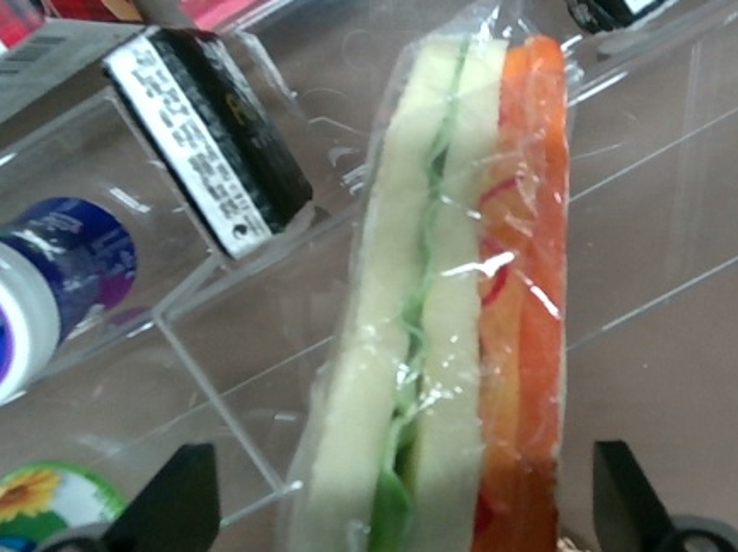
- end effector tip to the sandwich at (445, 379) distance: 1.1 in
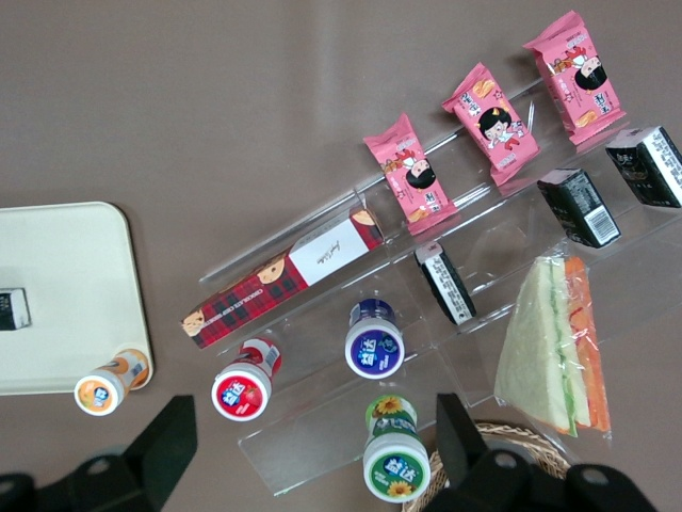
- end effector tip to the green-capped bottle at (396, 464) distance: 8.6 in
